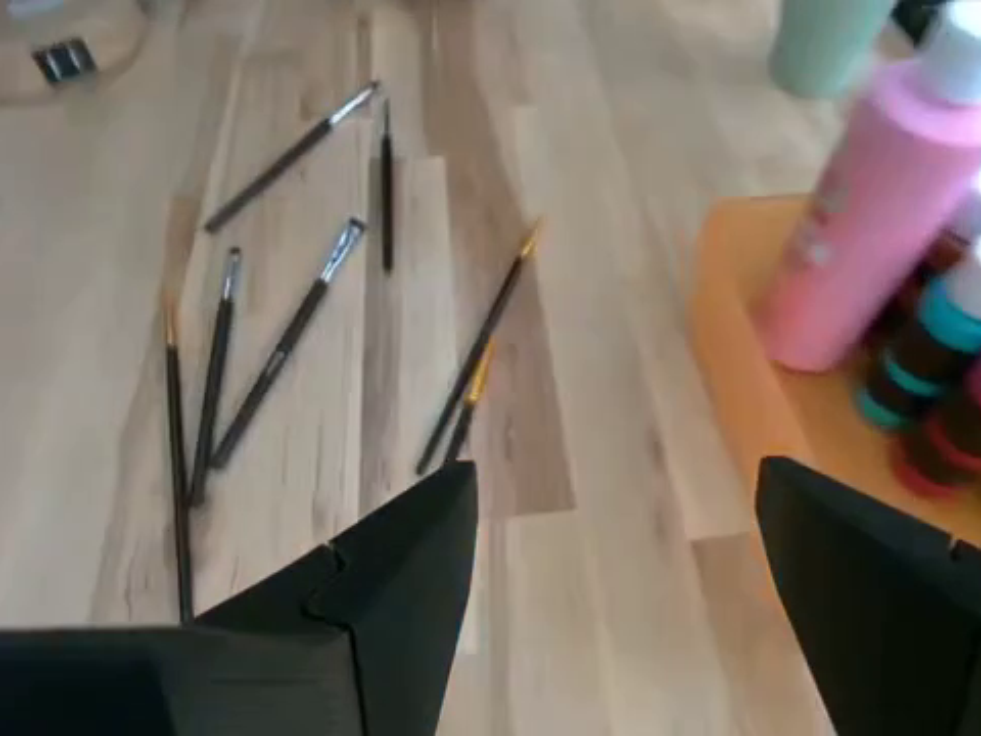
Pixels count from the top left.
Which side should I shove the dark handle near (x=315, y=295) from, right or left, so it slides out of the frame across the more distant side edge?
left
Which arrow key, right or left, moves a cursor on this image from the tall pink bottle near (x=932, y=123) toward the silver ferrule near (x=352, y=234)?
left
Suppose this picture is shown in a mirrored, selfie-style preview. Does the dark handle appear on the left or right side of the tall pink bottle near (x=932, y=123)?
right
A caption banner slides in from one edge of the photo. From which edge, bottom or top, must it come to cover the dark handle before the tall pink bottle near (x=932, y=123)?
bottom
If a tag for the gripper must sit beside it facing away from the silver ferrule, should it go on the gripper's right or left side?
right
